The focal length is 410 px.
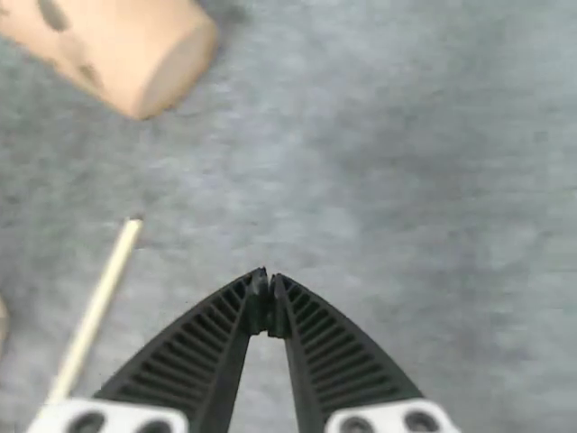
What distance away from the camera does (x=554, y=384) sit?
7.74 inches

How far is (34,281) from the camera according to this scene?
199mm

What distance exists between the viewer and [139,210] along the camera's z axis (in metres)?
0.198

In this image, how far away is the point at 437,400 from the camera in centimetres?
19.7

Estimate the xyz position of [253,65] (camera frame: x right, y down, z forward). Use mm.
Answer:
(-21, -73, 196)

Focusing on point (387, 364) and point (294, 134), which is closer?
point (387, 364)

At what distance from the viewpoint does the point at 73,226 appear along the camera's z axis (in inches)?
7.83

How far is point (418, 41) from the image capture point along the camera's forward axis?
19.4 cm

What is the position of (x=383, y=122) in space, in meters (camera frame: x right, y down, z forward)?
(0.041, -0.045, 0.195)

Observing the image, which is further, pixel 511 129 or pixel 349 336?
pixel 511 129

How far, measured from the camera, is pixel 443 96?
0.194m

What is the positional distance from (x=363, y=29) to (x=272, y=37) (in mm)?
44

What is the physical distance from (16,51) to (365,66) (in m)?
0.171

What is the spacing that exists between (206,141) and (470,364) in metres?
0.167

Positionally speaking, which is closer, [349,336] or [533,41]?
[349,336]

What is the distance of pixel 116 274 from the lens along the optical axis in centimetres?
19.9

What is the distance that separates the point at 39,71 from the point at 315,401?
0.206 metres

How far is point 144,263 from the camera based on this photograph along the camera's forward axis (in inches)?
7.81

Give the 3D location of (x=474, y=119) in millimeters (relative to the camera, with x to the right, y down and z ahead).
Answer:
(84, -46, 194)

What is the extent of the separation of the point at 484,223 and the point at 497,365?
0.069 metres

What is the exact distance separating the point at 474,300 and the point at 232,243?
0.394 feet
